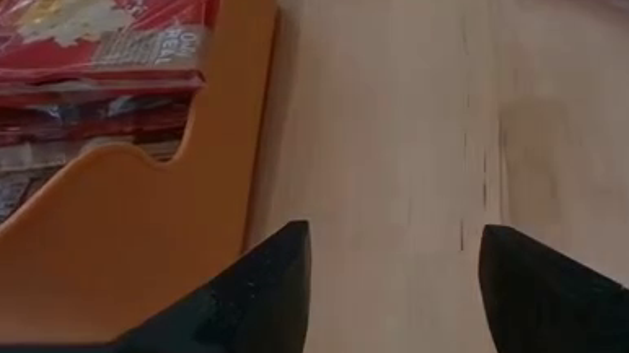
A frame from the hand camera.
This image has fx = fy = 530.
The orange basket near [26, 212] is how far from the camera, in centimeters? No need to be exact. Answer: around 14 cm
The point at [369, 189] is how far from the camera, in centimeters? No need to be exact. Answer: around 24 cm
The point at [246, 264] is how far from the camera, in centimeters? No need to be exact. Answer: around 8 cm
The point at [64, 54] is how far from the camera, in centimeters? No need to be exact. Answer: around 21 cm
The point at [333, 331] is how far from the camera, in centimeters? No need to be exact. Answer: around 21 cm
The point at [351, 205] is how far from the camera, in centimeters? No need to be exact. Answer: around 24 cm
